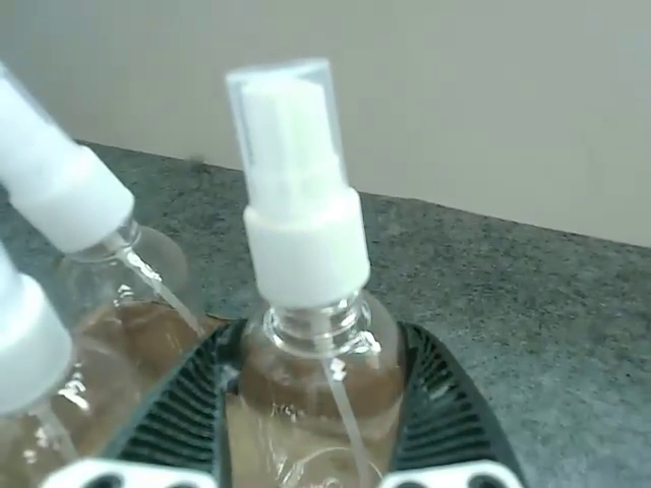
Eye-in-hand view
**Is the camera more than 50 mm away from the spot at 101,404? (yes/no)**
yes

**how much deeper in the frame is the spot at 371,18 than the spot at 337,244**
about 159 mm

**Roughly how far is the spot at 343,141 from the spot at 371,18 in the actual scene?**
about 77 mm

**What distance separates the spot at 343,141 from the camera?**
about 302 mm

